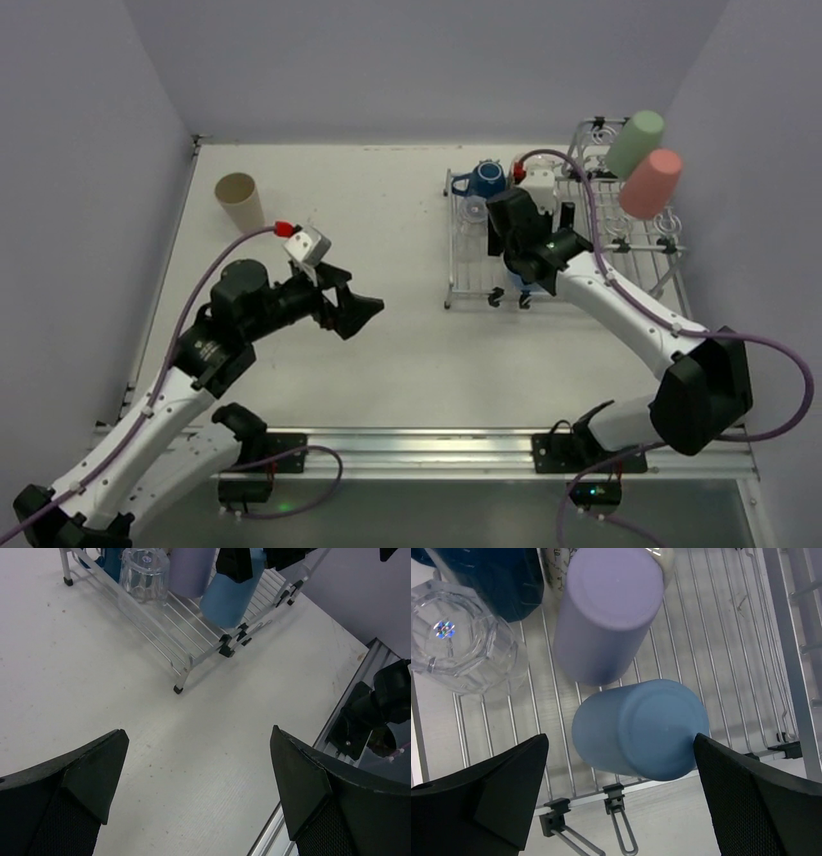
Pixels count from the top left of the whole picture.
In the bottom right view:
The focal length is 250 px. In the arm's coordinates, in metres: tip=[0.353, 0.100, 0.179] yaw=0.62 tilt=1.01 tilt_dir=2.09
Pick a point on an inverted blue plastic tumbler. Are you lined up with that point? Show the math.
Inverted blue plastic tumbler: at (639, 727)
Where the gripper would land if it went straight down: (619, 736)
Gap right in the image: about 0.011 m
Gap up in the image: about 0.005 m
Image right, in the arm's axes = (cos(yaw), sin(yaw)) = (cos(0.62), sin(0.62)) = (0.814, 0.581)
Image up, in the arm's axes = (-sin(yaw), cos(yaw)) = (-0.581, 0.814)
Move = gap right * image right + gap up * image up = 0.011 * (0.814, 0.581) + 0.005 * (-0.581, 0.814) = (0.006, 0.010) m
Goal = tip + move = (0.353, 0.100) + (0.006, 0.010) = (0.359, 0.110) m
Length of the move = sqrt(0.006^2 + 0.010^2) = 0.012 m
Lined up (within 0.02 m)? 0.012 < 0.02, so yes
